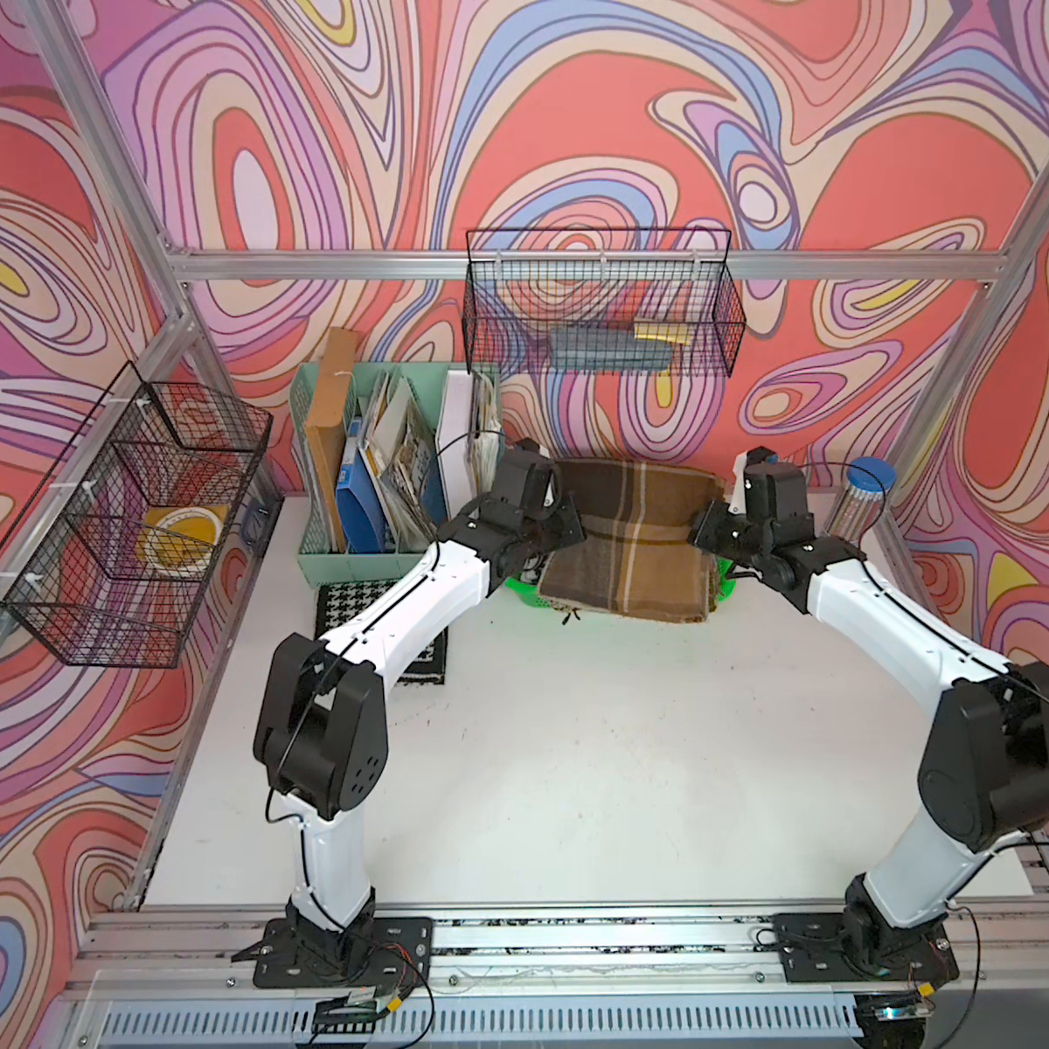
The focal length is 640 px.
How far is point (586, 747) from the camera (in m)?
0.910
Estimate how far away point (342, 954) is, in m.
0.651
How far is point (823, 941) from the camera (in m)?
0.748
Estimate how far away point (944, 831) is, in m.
0.508
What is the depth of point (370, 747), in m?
0.513
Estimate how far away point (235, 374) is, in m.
1.054
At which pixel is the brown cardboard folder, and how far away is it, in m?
(327, 431), 0.847 m
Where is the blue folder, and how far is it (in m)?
(364, 524), 0.980 m
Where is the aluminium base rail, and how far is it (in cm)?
(616, 975), 74.0 cm
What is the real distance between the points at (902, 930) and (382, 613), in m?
0.597
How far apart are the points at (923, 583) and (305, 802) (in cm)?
107.9
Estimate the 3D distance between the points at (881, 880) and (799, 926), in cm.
17.0
